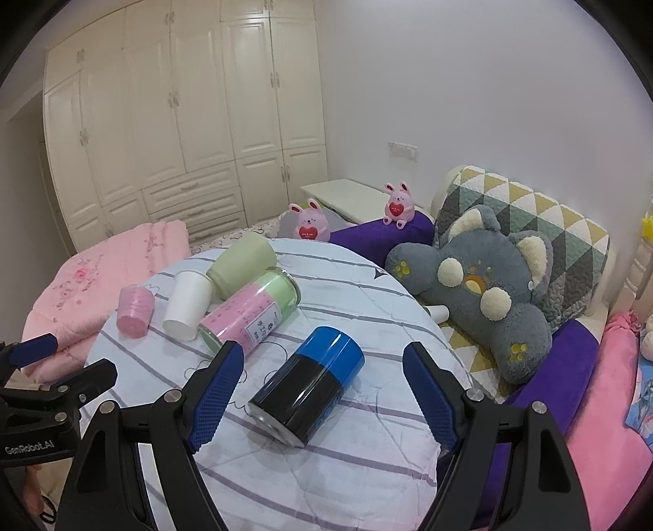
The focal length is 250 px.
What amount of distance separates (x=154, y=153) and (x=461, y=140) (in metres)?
1.97

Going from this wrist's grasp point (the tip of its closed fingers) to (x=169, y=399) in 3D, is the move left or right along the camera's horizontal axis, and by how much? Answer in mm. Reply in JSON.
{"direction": "left", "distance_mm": 55}

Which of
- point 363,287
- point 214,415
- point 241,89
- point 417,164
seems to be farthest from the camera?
point 241,89

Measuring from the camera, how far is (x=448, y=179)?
0.86m

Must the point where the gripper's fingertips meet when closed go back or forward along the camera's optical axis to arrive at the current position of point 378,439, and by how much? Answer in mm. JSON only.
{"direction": "forward", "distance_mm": 68}

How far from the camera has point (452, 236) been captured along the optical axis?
0.75 m

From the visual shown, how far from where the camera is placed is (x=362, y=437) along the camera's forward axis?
20.1 centimetres

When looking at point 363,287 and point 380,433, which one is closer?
point 380,433

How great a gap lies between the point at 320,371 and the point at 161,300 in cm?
34.9

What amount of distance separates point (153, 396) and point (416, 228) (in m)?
0.91

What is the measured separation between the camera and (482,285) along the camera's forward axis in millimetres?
613

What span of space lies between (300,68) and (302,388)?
224.5 cm

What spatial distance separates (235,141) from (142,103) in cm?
86.0

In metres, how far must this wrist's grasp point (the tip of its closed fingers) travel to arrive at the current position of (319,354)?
0.10

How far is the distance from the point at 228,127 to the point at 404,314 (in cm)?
191.2

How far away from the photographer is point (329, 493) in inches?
6.19

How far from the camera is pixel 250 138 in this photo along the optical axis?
1.69 metres

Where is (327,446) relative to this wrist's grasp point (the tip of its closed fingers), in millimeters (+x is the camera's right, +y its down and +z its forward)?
(4, 117, 68)

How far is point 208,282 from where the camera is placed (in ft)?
1.16

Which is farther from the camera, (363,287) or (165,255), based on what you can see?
(165,255)

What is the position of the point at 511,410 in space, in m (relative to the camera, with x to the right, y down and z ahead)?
(0.068, 0.047, 0.062)

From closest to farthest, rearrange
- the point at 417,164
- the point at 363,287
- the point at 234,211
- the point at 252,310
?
the point at 252,310 < the point at 363,287 < the point at 417,164 < the point at 234,211

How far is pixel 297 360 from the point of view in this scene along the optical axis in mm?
218

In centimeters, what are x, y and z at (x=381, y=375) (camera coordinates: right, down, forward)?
(6.5, 10.4, 25.7)

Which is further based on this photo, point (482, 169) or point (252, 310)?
point (482, 169)

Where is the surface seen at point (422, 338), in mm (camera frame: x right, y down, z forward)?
(127, 73, 296)

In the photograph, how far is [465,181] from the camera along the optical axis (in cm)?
79.2
